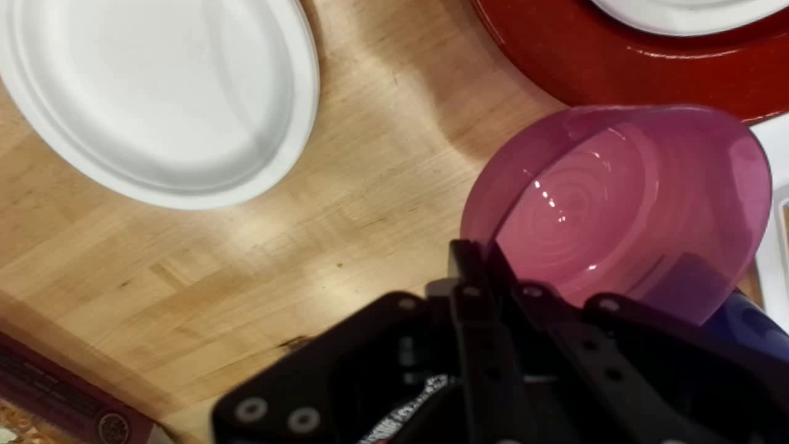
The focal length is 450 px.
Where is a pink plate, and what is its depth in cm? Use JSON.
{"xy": [617, 203], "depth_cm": 20.1}
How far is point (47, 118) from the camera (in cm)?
23.1
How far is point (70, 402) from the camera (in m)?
0.355
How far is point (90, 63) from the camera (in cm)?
22.1
